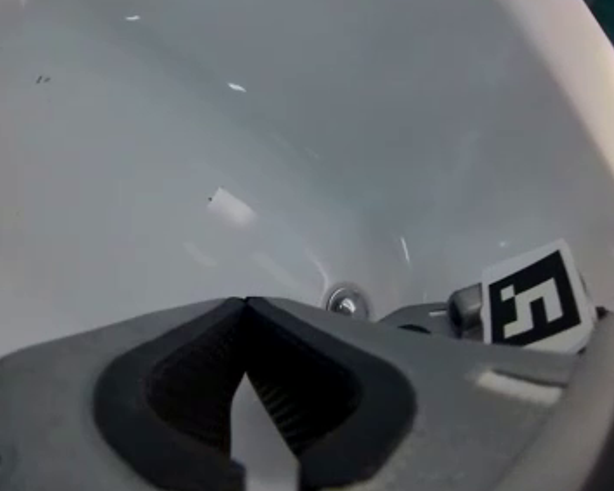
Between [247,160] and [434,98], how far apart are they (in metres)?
0.263

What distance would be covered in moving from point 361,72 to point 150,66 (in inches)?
11.61

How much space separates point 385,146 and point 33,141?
1.541ft

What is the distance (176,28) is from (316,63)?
0.706 feet

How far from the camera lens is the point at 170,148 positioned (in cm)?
28.2

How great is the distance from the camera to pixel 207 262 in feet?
0.995

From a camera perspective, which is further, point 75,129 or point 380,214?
point 380,214

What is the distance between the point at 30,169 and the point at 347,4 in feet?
1.471

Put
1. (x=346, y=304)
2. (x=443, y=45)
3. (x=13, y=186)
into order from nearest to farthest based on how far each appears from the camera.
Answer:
(x=13, y=186) < (x=443, y=45) < (x=346, y=304)

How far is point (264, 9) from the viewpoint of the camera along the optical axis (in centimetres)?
25.4

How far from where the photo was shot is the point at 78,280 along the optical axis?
0.231m

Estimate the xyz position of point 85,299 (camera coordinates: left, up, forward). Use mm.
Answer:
(238, -75, 234)

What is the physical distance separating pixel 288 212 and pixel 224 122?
152 mm

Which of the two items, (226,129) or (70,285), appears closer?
(70,285)

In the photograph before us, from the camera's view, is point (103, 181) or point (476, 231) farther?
point (476, 231)

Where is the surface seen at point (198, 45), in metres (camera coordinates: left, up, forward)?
(0.145, 0.279, 0.277)

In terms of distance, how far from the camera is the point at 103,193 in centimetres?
24.5

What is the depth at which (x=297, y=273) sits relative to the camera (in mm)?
354

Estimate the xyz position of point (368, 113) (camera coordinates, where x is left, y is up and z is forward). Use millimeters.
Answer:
(-89, 173, 328)

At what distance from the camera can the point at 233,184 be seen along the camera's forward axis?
12.54 inches

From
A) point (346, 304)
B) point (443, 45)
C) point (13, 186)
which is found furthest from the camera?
point (346, 304)

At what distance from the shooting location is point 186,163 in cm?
29.2

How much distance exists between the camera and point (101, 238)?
0.803 ft
